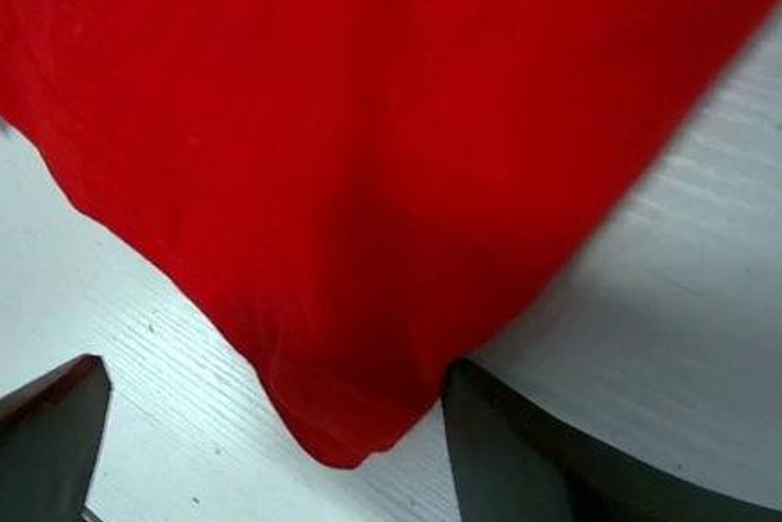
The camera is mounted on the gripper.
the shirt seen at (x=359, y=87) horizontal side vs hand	Right
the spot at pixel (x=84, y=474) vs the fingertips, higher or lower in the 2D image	Lower
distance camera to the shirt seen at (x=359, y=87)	13.0cm
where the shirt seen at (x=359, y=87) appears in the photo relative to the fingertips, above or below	Above
